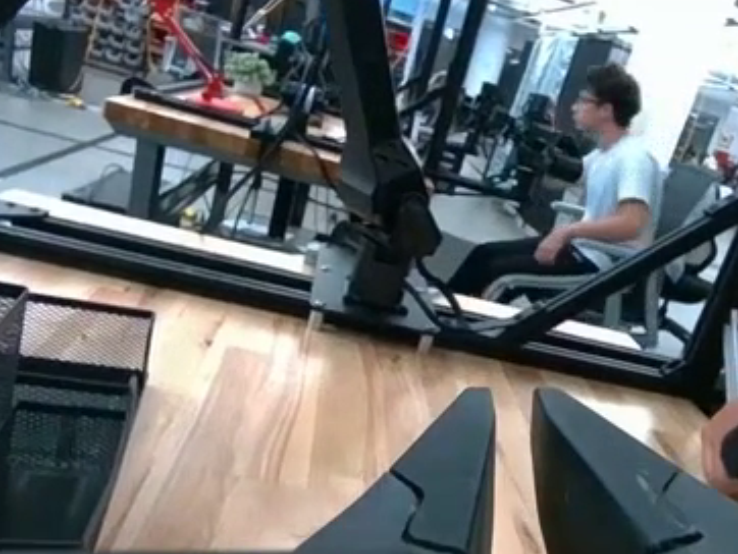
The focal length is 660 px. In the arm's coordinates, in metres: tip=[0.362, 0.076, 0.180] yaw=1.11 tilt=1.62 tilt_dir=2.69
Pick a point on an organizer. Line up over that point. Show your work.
Organizer: pixel (41, 365)
Spot straight below the gripper: below the image
Offset right in the image ≈ -0.234 m
Offset up in the image ≈ 0.281 m
Image right, in the arm's axes = (cos(yaw), sin(yaw)) = (cos(1.11), sin(1.11)) = (0.445, 0.896)
Image up, in the arm's axes = (-sin(yaw), cos(yaw)) = (-0.896, 0.445)
Move = offset right * image right + offset up * image up = -0.234 * (0.445, 0.896) + 0.281 * (-0.896, 0.445) = (-0.356, -0.085) m
Target = tip + move = (0.362, 0.076) + (-0.356, -0.085) = (0.006, -0.009) m
Distance to move = sqrt((-0.356)^2 + (-0.085)^2) = 0.366 m
Lined up already (within 0.02 m)? 0.366 >= 0.02, so no
